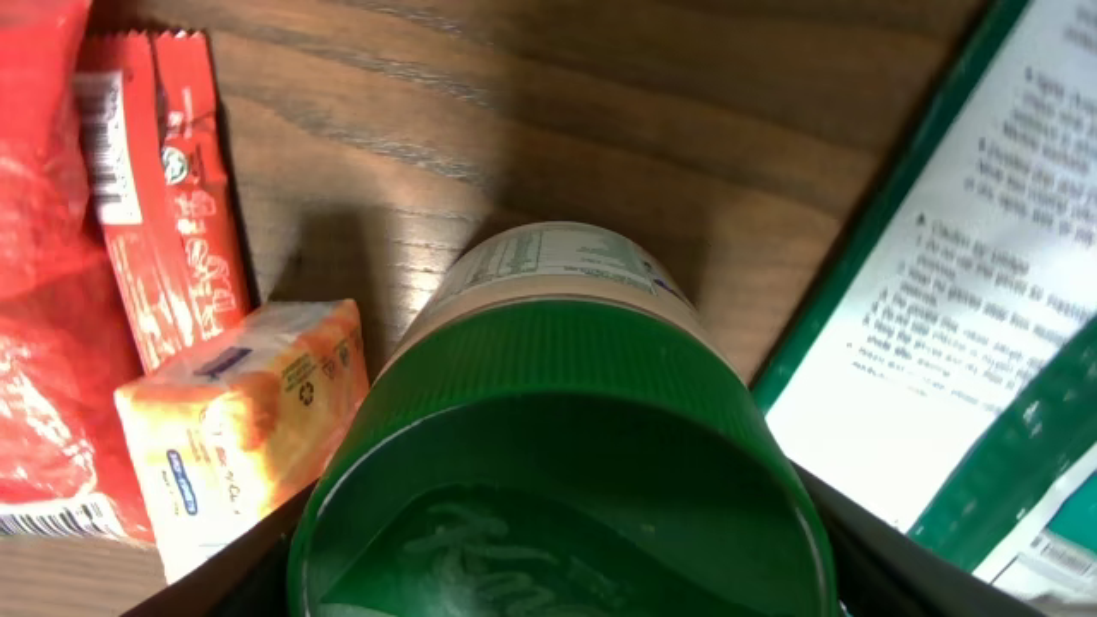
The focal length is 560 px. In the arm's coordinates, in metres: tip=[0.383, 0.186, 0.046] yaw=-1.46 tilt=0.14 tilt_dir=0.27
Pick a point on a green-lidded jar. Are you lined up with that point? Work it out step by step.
Green-lidded jar: at (557, 455)
Going straight down, the gripper lands at: (548, 378)
Offset right in the image ≈ 0.002 m
Offset up in the image ≈ 0.028 m, ignoring height (the point only appears below the landing spot because of the viewpoint)
Image right, in the arm's axes = (cos(yaw), sin(yaw)) = (cos(-1.46), sin(-1.46)) = (0.111, -0.994)
Image up, in the arm's axes = (-sin(yaw), cos(yaw)) = (0.994, 0.111)
Move = offset right × image right + offset up × image up = 0.002 × (0.111, -0.994) + 0.028 × (0.994, 0.111) = (0.028, 0.001) m
New position = tip + move = (0.383, 0.186) + (0.028, 0.001) = (0.411, 0.187) m
Distance to move = √(0.028² + 0.001²) = 0.028 m
Lined up (within 0.02 m)? 0.028 ≥ 0.02, so no
